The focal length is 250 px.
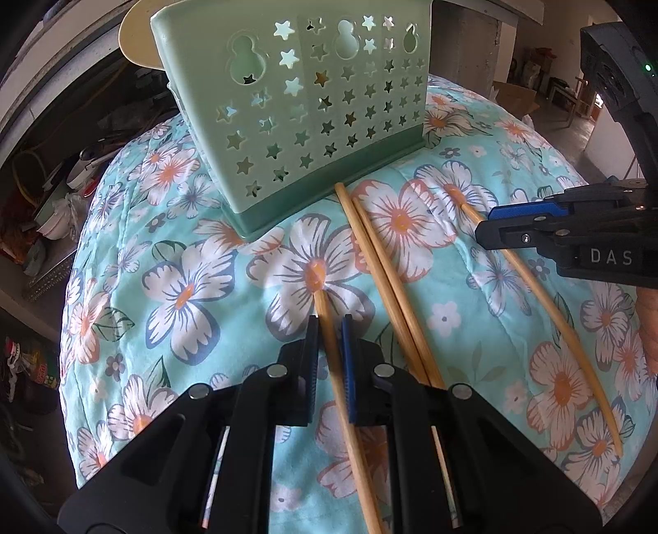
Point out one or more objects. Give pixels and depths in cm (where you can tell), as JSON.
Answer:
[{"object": "floral cloth", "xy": [197, 288], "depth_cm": 13.3}, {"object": "cream spoon-like utensil", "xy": [135, 54]}, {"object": "green star-holed utensil holder", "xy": [304, 111], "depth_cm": 12.3}]

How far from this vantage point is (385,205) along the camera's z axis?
6.24 inches

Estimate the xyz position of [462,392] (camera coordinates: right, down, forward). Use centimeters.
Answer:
(4.2, 4.2, 6.5)

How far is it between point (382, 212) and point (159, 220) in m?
0.166

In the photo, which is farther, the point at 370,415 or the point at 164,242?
the point at 164,242

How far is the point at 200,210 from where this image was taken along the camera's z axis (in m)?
0.169

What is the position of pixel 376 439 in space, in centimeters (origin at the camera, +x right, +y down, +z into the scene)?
(2.0, 7.9, 9.0)

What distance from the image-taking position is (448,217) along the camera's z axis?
149 millimetres

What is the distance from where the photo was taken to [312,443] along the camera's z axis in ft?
0.295

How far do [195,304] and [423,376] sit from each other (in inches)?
4.93

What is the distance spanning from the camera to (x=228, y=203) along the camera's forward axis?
146 mm

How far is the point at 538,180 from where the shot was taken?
0.166m

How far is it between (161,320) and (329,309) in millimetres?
101

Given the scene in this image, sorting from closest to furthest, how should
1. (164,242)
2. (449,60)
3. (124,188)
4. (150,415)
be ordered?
(150,415) → (164,242) → (124,188) → (449,60)

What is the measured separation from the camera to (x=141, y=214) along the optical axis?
0.556ft

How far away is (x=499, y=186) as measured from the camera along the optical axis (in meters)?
0.159

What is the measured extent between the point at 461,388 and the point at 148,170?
307mm
